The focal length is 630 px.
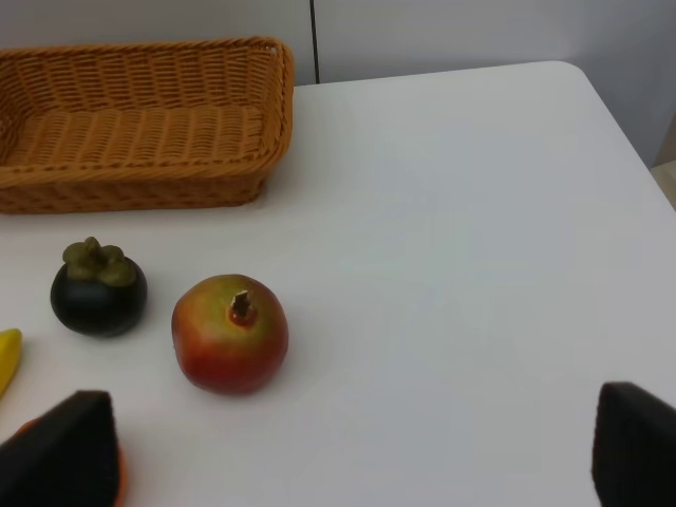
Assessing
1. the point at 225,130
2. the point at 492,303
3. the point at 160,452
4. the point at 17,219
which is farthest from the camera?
the point at 225,130

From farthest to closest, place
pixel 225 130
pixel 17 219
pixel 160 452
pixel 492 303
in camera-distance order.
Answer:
pixel 225 130, pixel 17 219, pixel 492 303, pixel 160 452

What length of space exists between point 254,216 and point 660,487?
45.8 cm

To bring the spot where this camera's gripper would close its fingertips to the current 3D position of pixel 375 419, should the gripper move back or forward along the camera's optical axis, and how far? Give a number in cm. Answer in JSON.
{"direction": "forward", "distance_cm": 28.4}

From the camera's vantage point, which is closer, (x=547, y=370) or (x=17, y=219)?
(x=547, y=370)

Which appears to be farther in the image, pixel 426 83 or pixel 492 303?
pixel 426 83

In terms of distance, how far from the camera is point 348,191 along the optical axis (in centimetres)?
54.9

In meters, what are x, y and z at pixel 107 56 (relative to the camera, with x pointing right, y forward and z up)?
(-0.224, 0.630, 0.197)

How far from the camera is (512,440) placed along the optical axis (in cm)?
38.9

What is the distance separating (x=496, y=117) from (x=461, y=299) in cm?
22.5

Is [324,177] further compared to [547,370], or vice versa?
[324,177]

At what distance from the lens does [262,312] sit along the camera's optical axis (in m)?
0.396

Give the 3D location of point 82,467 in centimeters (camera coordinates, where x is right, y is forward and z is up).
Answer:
(-4.1, 10.5, -3.4)

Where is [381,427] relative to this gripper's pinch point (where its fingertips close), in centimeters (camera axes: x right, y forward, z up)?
(2.4, 28.0, -7.6)

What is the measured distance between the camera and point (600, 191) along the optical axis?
1.741ft

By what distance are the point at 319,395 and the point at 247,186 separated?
0.189m

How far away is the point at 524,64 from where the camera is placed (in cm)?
66.5

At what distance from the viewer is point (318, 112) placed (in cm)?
63.0

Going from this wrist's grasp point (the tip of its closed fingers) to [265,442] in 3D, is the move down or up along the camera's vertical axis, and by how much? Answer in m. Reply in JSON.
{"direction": "down", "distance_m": 0.084}

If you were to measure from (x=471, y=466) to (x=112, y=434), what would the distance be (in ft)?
0.992

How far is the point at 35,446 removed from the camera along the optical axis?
0.309 ft

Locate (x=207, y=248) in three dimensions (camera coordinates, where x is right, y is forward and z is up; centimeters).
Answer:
(-10.3, 51.2, 0.7)

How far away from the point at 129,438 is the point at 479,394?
0.224 m

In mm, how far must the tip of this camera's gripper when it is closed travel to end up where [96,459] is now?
47

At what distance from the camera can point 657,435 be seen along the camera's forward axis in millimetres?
97

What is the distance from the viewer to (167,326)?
46.2 cm

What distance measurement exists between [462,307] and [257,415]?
6.42 inches
